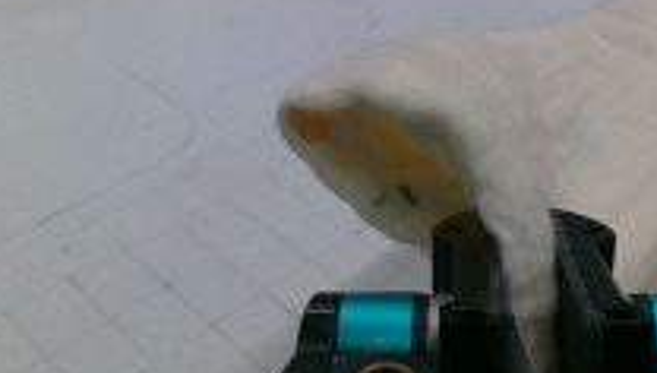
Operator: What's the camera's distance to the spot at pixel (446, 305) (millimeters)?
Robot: 81 millimeters
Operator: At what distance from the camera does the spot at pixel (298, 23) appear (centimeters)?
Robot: 37.7 centimeters
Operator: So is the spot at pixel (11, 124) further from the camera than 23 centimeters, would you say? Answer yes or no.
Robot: yes
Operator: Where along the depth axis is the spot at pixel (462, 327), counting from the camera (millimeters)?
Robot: 77 millimeters
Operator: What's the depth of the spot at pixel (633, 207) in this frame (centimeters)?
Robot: 15.4 centimeters
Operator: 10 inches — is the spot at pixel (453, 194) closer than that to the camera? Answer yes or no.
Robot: yes
